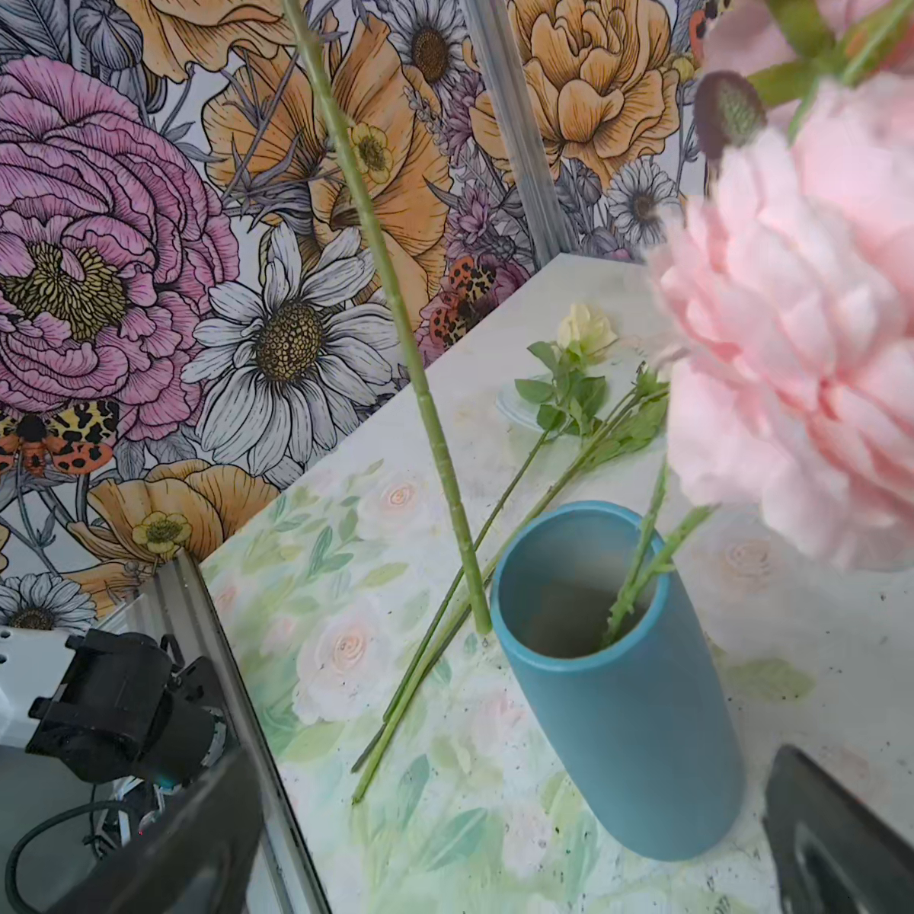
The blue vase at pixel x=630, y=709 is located 105 mm from the end effector's fingertips.
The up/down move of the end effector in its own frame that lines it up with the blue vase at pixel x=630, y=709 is 65 mm down.
